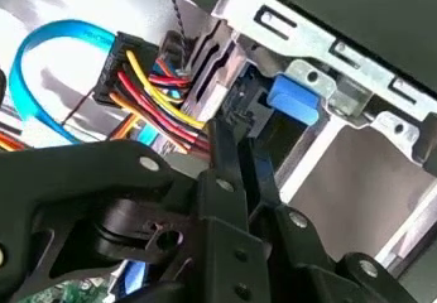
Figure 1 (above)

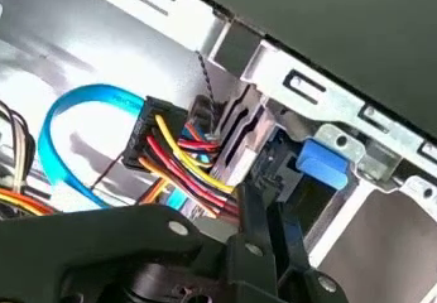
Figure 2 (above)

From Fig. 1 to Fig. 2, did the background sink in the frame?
Yes.

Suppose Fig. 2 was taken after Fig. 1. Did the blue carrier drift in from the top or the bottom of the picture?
The top.

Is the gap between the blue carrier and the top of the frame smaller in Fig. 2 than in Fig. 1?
No.

